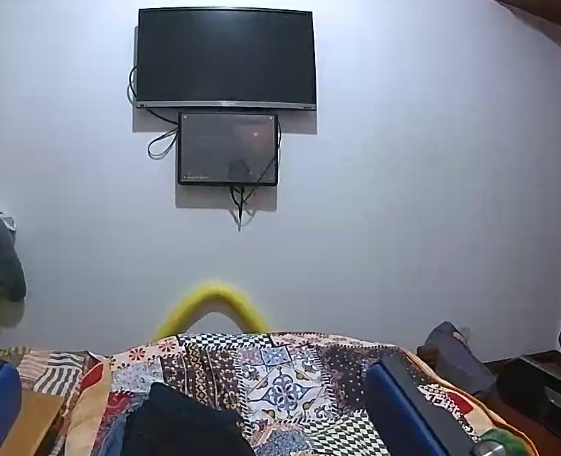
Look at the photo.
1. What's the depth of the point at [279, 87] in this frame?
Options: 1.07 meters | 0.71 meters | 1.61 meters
1.61 meters
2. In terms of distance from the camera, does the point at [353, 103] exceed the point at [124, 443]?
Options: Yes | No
Yes
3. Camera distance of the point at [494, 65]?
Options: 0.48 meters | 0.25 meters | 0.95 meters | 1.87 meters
1.87 meters
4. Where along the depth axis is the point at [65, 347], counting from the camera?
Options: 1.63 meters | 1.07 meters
1.63 meters
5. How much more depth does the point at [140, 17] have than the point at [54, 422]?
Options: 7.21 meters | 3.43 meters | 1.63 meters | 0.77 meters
0.77 meters
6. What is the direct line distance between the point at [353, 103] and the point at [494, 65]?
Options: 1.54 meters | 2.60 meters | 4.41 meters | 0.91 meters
0.91 meters
